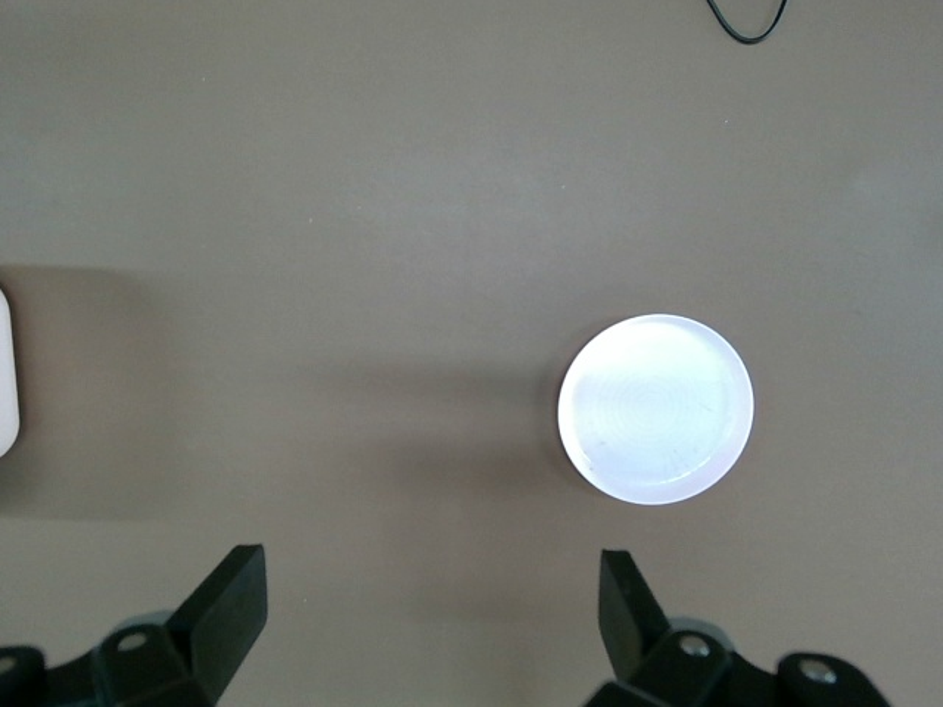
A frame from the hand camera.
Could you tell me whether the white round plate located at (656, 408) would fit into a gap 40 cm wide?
yes
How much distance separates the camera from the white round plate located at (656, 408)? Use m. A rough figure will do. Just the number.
0.55
